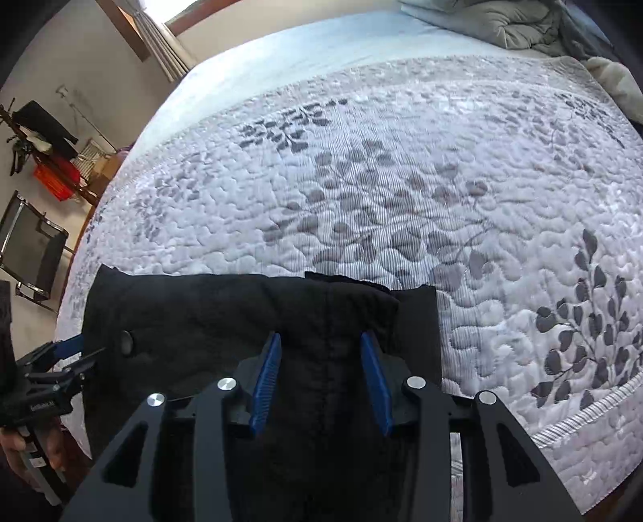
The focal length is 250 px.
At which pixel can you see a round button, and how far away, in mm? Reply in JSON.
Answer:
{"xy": [127, 341], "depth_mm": 121}

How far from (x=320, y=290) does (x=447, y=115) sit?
0.970 feet

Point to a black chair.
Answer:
(28,249)

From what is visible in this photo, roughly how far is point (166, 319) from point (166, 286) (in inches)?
0.88

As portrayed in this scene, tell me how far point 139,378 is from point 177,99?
42.87 inches

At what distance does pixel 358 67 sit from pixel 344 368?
0.557 metres

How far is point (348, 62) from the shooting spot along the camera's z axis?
0.413 meters

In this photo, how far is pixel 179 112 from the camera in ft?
1.970

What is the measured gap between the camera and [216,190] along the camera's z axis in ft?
0.979

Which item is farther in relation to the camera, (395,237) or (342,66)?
(342,66)

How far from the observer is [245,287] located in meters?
0.119

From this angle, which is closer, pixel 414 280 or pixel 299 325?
pixel 299 325

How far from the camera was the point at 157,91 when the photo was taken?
1.261 meters

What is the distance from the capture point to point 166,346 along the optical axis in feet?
0.374

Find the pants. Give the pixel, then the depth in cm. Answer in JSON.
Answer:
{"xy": [225, 313], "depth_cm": 11.5}

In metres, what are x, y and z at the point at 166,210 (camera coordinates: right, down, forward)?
(-0.242, -0.098, 0.322)

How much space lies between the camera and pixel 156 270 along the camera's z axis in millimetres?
265

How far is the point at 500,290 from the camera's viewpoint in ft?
0.493

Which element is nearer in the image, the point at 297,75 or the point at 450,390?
the point at 450,390

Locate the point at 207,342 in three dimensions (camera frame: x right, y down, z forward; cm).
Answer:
(-5.8, 3.5, 11.3)
